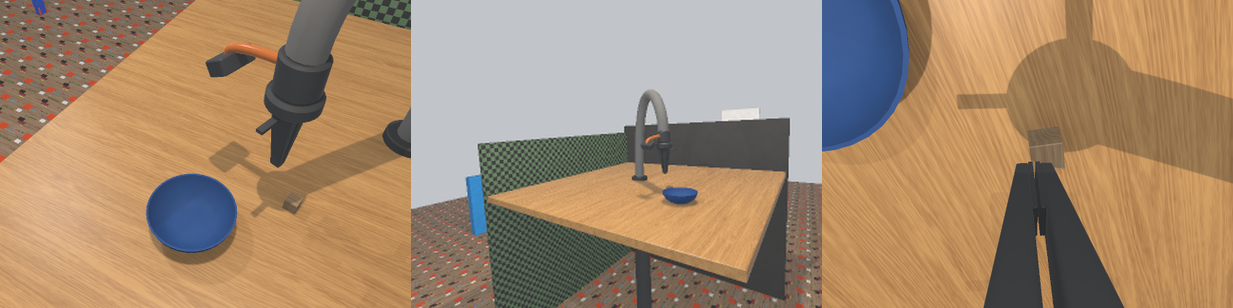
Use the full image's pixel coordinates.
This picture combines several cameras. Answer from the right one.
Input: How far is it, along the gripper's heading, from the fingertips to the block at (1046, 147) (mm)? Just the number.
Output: 69
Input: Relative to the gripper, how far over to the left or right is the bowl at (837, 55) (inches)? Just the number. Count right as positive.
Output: -4.6
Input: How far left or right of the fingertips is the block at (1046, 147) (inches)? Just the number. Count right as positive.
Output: +0.6
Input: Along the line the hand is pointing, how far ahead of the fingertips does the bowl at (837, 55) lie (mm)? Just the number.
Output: 88
